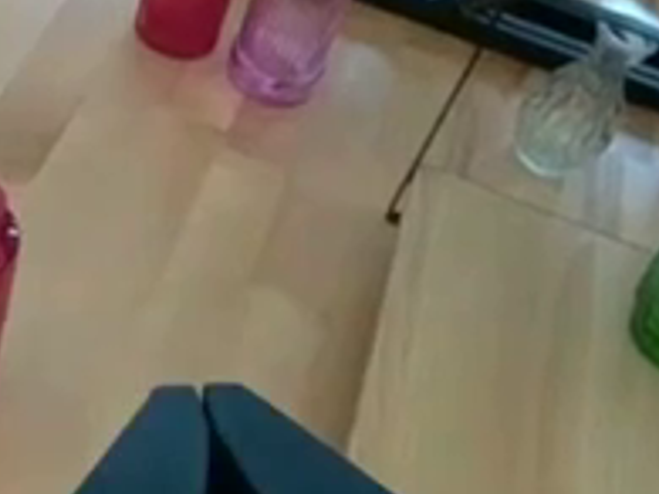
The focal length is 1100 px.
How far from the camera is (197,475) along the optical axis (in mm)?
83

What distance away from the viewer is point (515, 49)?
860 mm

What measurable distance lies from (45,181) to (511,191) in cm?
31.2

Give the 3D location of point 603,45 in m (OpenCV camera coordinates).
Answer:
(0.164, -0.126, 0.732)

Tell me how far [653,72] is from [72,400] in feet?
1.752

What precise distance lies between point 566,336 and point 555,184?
0.183 m

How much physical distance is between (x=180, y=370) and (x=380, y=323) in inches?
4.23

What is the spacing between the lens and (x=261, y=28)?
719 mm

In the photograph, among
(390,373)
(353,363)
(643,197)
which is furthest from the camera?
(643,197)

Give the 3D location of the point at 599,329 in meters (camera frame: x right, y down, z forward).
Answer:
(0.142, 0.045, 0.640)

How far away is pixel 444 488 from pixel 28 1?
429 millimetres

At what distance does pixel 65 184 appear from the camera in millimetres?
639

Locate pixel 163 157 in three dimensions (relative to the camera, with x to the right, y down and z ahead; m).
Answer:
(-0.105, -0.056, 0.680)

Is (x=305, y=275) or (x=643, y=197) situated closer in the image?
(x=305, y=275)

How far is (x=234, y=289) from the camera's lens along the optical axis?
0.631 m

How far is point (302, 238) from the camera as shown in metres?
0.675

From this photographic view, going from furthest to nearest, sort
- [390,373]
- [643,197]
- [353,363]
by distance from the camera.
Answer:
1. [643,197]
2. [353,363]
3. [390,373]

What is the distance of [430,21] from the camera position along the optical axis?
0.856m

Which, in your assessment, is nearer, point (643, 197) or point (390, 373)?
point (390, 373)

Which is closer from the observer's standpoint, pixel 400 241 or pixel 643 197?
pixel 400 241

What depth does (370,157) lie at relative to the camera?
2.435 feet

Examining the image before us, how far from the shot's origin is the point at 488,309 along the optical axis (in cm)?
62.2

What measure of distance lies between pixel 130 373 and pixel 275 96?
248mm
